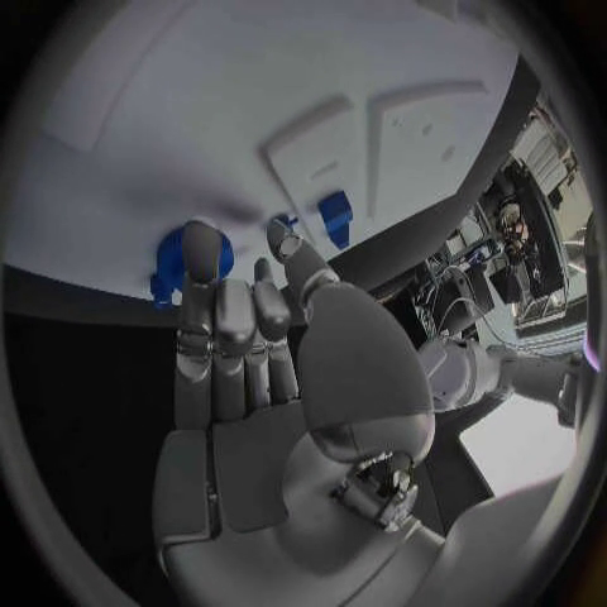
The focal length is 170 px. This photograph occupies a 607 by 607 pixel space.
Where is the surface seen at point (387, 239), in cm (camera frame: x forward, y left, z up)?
(25.1, -14.6, 8.4)

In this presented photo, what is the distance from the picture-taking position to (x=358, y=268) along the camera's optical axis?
328mm

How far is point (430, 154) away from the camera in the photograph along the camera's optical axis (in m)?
0.10

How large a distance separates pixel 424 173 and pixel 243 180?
163 mm

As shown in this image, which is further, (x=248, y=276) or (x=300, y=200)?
(x=248, y=276)

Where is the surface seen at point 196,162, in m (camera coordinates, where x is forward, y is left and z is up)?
(0.066, 0.052, 0.057)

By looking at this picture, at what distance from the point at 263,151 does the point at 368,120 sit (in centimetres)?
6.4

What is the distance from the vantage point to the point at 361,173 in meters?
0.11

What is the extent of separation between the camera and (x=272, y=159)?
0.249ft

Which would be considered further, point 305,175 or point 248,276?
point 248,276

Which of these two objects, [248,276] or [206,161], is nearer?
[206,161]

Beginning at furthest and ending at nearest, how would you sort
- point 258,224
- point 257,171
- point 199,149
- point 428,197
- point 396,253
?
point 396,253, point 428,197, point 258,224, point 257,171, point 199,149

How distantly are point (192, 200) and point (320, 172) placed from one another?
7.9 cm

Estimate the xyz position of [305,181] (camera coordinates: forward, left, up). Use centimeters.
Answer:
(9.6, -0.4, 6.1)

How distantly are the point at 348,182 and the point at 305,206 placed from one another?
0.04 m

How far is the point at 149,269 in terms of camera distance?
0.354 feet

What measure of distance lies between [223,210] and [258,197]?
25 mm

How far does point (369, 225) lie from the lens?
0.613 feet

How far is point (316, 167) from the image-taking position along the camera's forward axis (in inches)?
3.50

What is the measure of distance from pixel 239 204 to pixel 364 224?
0.14 meters

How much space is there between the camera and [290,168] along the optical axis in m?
0.08

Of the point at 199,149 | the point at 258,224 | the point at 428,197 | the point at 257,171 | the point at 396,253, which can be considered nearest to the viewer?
the point at 199,149

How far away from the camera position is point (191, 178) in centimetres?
7.2
